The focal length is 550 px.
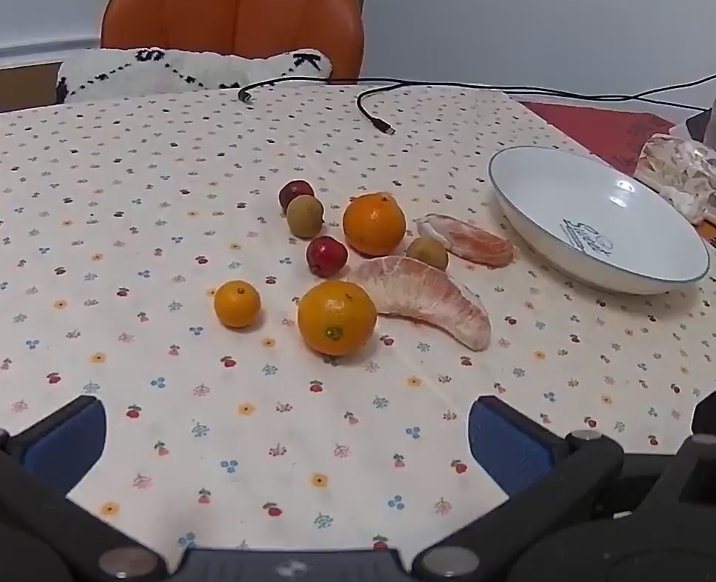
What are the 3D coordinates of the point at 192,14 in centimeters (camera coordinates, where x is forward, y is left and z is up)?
(89.9, 29.6, 51.5)

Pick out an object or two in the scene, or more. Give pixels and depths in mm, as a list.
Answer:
- small mandarin (236, 304): 283 mm
- smaller segment (469, 238): 380 mm
- orange chair (232, 1): 919 mm
- big pomelo segment (425, 297): 322 mm
- empty white bowl (595, 227): 461 mm

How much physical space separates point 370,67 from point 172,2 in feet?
3.626

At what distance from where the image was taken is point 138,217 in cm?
35.9

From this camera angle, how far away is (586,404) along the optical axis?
0.294 meters

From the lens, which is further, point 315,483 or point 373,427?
point 373,427

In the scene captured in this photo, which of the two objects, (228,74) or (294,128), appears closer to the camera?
(294,128)

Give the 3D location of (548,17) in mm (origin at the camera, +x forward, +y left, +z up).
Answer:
(1172, -483, 655)

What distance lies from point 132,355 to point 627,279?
12.43 inches

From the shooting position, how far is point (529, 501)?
0.075m

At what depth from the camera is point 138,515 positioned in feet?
0.642

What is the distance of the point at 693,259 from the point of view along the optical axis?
1.323 ft

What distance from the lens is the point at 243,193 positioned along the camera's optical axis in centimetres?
40.8

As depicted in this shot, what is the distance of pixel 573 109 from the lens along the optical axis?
81.4 centimetres

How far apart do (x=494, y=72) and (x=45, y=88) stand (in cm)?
131.8

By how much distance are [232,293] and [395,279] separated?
98mm

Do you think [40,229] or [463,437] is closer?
[463,437]

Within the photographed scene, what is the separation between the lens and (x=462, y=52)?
146.8 centimetres
